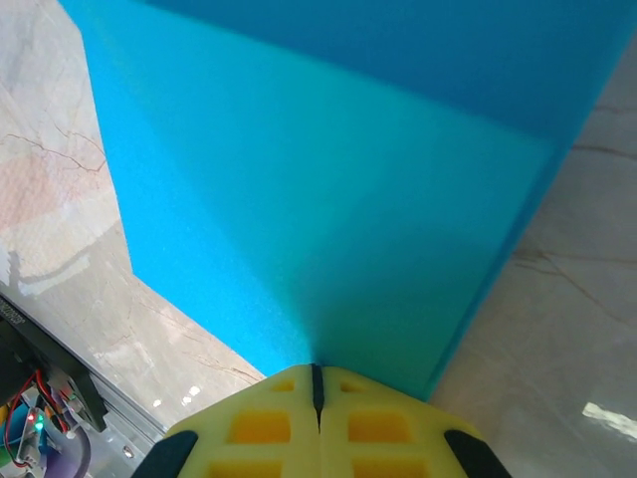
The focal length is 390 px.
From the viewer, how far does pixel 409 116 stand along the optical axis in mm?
49

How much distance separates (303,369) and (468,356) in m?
0.04

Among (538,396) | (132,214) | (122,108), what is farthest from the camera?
(132,214)

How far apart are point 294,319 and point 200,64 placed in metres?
0.05

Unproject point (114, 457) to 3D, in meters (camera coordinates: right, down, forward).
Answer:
(-0.168, 0.184, 0.328)

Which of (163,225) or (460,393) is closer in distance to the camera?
(460,393)

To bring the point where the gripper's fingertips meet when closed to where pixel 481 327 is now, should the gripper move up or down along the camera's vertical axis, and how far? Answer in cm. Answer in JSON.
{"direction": "up", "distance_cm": 2.1}

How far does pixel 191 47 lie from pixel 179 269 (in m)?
0.06

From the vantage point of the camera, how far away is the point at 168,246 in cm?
10.5

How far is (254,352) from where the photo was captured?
10.5 cm

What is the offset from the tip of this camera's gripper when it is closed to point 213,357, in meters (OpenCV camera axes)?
(-0.034, 0.003, 0.033)

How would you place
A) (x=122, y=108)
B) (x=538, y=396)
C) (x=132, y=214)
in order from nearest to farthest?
1. (x=538, y=396)
2. (x=122, y=108)
3. (x=132, y=214)

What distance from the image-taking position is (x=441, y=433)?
61 mm

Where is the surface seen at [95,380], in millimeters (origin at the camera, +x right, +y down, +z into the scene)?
(-145, 93, 257)

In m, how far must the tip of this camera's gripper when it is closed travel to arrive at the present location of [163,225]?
0.06

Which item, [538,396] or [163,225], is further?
[163,225]

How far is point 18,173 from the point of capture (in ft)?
0.50

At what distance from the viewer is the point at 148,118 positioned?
8.3cm

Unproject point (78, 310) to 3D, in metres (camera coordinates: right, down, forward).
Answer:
(-0.120, 0.035, 0.197)

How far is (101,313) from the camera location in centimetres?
17.6

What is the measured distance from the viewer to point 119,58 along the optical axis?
0.262 ft

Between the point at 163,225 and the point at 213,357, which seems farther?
the point at 213,357

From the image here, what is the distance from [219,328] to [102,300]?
8.4 cm

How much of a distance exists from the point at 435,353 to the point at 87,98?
99 millimetres

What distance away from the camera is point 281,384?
0.260 feet

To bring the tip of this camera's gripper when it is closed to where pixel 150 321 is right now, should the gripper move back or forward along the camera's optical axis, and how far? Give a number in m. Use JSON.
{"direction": "forward", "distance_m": 0.051}

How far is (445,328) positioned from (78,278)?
0.17 meters
